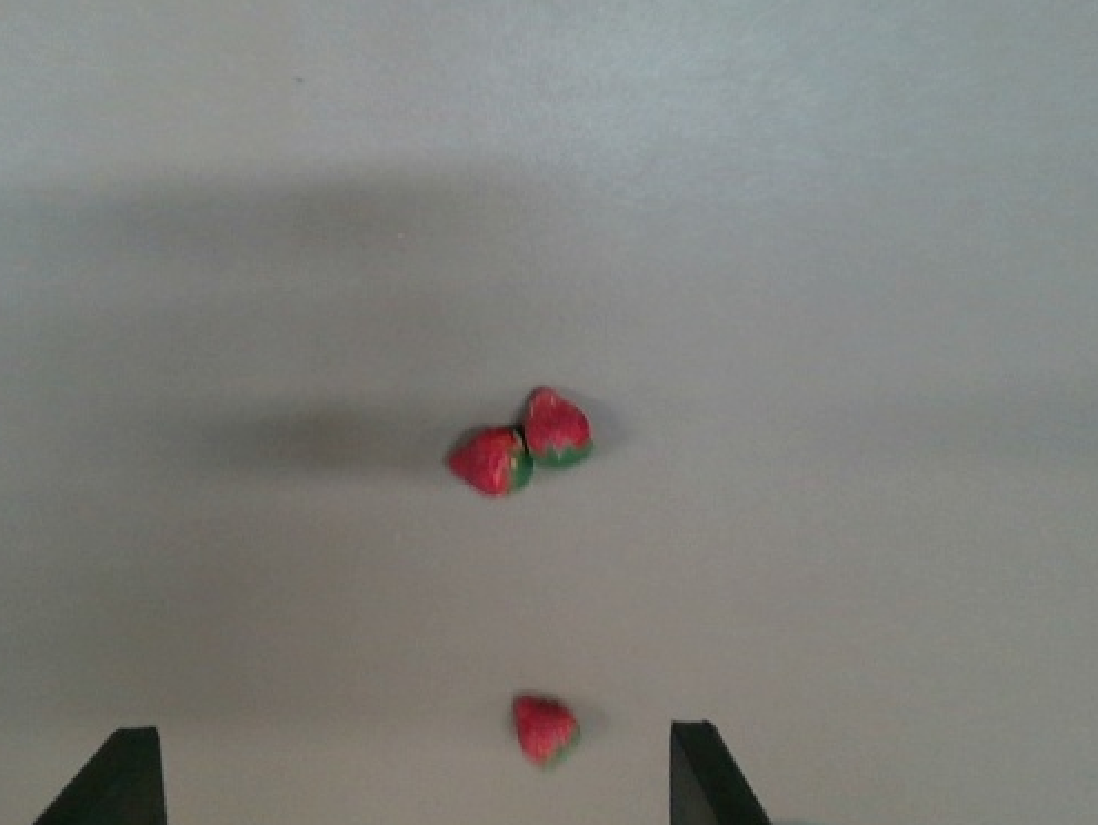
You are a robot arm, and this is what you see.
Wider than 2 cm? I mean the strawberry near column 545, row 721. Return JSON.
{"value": true}
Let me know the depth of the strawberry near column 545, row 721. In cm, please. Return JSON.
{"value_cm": 44.4}
